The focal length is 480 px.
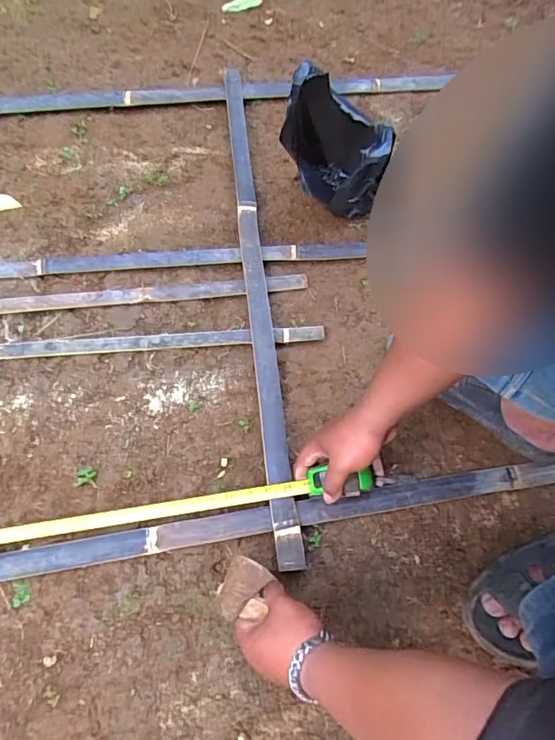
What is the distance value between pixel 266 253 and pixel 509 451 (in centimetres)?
47.5

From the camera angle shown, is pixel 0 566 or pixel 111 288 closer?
pixel 0 566

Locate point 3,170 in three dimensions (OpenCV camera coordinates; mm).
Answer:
(-490, -358, 826)

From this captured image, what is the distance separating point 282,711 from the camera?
56.5 cm

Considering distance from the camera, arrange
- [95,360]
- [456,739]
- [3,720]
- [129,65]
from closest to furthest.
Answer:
[456,739]
[3,720]
[95,360]
[129,65]

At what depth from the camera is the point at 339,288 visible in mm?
788

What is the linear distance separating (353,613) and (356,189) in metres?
0.555

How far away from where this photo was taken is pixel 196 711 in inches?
21.96

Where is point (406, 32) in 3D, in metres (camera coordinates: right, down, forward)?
(0.286, -0.749, 1.031)

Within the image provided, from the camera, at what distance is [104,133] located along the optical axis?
0.872m

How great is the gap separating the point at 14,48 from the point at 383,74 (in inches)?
30.33

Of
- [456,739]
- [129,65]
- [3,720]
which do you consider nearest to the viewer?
[456,739]

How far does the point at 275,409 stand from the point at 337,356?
143 mm

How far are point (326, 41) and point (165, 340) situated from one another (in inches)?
30.21

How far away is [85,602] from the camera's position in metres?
0.583

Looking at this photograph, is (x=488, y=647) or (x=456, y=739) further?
(x=488, y=647)

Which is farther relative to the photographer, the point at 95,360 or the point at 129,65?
the point at 129,65

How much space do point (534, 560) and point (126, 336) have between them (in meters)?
0.616

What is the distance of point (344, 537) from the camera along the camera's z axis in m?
0.645

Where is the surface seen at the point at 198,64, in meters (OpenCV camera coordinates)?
(-0.162, -0.626, 0.945)

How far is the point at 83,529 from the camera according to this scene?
1.965 ft

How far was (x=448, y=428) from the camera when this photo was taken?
714mm

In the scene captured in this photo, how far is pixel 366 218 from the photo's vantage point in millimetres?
832
